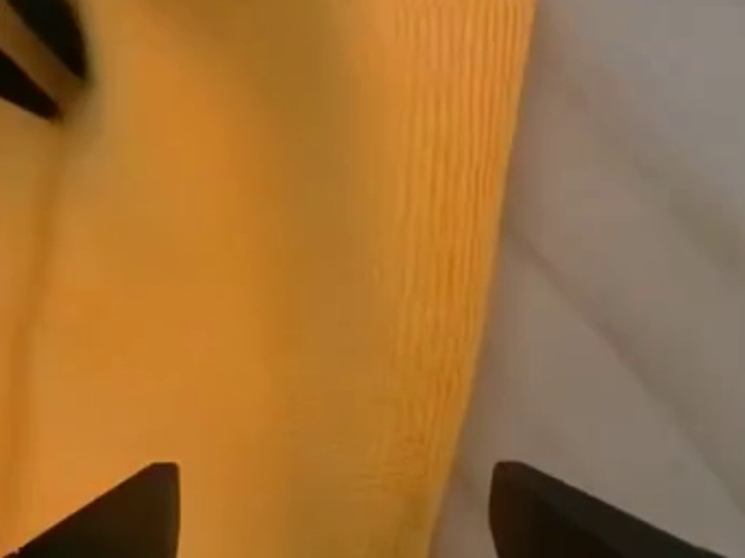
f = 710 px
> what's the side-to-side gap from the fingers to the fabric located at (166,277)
3.8 centimetres to the left or so.
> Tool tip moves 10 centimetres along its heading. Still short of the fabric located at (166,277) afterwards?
No
